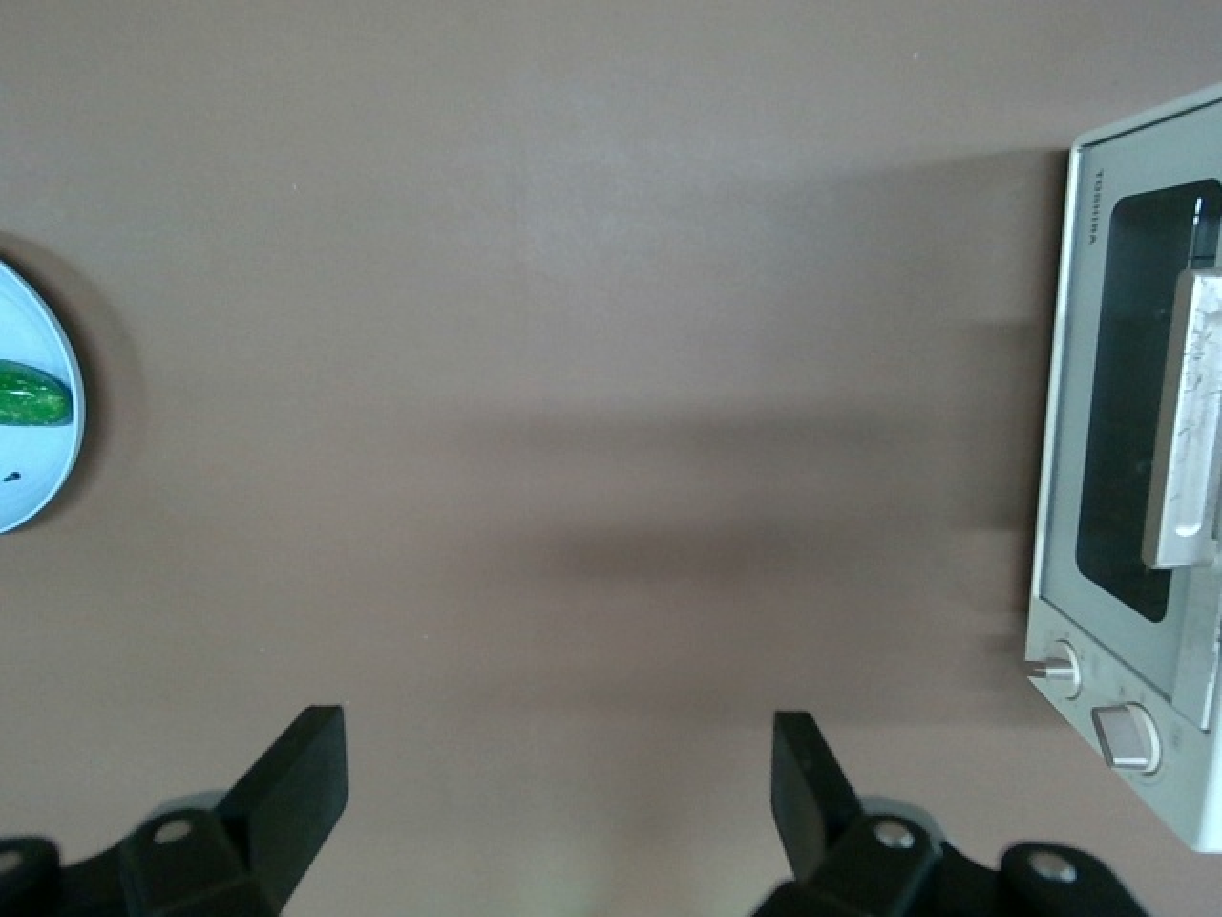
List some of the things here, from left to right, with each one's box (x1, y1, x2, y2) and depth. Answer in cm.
green cucumber: [0, 359, 73, 426], 50.8 cm
light blue plate: [0, 262, 86, 533], 54.0 cm
white toaster oven: [1025, 86, 1222, 852], 40.9 cm

